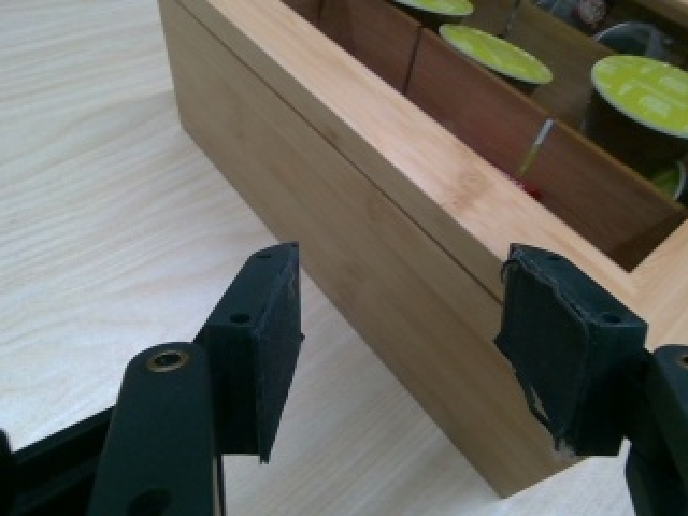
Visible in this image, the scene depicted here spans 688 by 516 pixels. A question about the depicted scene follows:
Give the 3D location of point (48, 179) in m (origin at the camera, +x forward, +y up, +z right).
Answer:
(0.220, 0.036, -0.136)

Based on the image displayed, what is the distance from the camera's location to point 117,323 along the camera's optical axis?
0.180m

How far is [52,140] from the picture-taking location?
9.27 inches

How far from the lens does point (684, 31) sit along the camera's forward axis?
0.225 metres

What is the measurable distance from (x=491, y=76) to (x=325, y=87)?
2.92 inches

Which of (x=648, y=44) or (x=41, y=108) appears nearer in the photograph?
(x=648, y=44)

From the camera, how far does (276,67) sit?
0.149 metres

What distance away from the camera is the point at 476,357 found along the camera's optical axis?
0.432 feet

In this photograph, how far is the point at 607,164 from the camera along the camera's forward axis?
6.07 inches

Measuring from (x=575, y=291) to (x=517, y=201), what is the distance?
4.8 centimetres

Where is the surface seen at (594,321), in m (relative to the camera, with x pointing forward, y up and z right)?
(0.068, -0.010, 0.038)

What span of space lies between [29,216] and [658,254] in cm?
23.5

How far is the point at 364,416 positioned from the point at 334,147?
96mm

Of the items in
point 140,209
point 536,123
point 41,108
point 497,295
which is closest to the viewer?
point 497,295

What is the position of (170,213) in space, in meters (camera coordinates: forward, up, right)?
(0.216, 0.020, -0.079)

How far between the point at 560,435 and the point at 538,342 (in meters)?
0.016

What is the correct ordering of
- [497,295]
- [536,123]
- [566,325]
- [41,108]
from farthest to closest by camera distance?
[41,108] → [536,123] → [497,295] → [566,325]

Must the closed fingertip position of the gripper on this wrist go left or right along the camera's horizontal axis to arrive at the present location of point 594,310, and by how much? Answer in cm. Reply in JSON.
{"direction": "right", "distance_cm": 2.4}

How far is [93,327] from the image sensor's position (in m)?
0.178

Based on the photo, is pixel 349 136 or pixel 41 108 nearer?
pixel 349 136

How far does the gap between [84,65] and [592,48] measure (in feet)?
0.896

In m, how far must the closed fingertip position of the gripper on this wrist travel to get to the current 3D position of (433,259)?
0.019

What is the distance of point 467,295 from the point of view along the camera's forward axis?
0.400 ft

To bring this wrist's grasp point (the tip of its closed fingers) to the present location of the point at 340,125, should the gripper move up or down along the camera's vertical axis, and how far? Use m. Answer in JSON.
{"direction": "up", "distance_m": 0.044}

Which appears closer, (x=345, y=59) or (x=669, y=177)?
(x=345, y=59)

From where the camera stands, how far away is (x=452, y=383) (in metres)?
0.148

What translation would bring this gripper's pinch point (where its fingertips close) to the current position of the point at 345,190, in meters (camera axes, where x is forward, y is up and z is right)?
(0.036, 0.028, -0.015)
